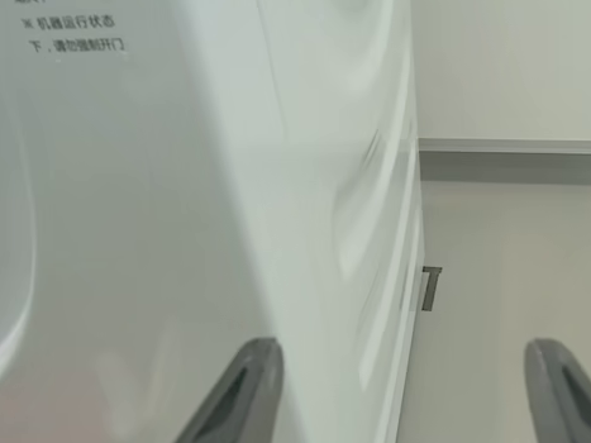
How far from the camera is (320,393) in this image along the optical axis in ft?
1.043

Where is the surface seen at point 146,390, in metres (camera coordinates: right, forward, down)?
(-0.072, 0.295, 0.079)

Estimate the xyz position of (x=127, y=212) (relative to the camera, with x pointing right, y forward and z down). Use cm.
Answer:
(-6.0, 23.4, -0.2)

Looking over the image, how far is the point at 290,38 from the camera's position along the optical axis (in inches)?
10.90

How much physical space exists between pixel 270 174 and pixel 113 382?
0.129 metres

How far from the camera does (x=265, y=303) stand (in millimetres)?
249

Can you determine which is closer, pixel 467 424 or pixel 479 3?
pixel 467 424

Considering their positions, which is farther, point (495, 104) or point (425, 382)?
point (495, 104)

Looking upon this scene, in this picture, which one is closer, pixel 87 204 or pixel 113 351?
pixel 87 204

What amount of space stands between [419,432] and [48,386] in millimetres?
388

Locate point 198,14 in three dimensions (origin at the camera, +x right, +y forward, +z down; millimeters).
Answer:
(-28, 196, -57)

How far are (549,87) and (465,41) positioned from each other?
0.125 metres

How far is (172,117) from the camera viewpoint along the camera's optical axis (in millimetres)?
210

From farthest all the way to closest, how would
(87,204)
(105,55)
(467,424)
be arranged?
(467,424) > (87,204) > (105,55)

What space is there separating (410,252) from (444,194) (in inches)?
11.89

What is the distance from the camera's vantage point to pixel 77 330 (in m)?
0.279

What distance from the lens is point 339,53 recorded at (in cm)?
35.8

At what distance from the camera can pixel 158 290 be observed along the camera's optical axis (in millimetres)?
255

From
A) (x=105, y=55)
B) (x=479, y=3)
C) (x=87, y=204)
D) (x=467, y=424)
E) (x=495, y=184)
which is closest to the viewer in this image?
(x=105, y=55)

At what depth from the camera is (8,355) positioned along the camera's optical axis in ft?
0.991

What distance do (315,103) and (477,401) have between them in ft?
1.360

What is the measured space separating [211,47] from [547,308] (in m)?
0.612

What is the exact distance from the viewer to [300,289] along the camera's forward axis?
0.285 metres
